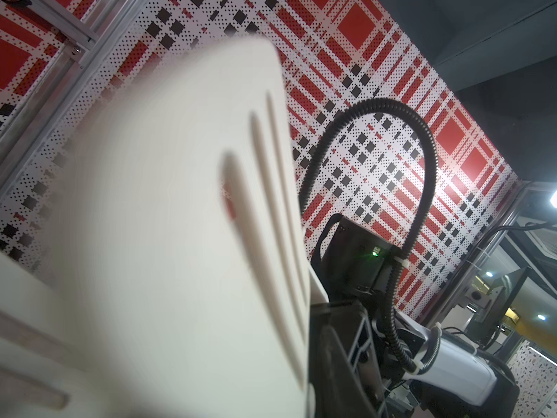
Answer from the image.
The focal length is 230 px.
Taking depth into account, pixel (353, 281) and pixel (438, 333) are 17.2 cm apart.
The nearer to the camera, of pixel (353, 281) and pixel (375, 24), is pixel (353, 281).
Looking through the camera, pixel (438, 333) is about 28.5 cm away.
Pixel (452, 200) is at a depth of 61.9 cm.
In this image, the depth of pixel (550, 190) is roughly 56.3 cm.
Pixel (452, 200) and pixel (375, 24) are 47.4 cm apart.
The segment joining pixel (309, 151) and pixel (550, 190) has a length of 66.8 cm.
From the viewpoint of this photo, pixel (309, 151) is 56.0 cm away.
